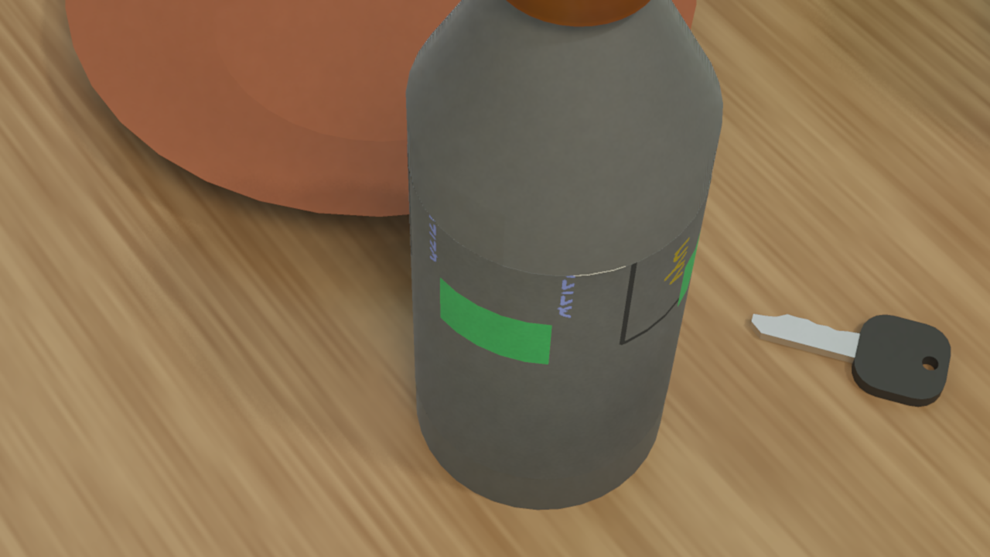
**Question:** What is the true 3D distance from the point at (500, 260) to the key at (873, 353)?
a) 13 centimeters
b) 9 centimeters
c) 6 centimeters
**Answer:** a

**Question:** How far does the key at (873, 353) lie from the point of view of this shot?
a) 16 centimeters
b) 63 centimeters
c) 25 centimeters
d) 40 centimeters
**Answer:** d

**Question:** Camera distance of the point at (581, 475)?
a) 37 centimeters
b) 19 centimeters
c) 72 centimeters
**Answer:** a

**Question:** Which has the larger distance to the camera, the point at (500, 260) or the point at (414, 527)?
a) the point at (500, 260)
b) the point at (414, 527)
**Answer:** b

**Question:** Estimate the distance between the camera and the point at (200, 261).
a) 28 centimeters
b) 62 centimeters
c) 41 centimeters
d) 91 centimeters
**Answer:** c

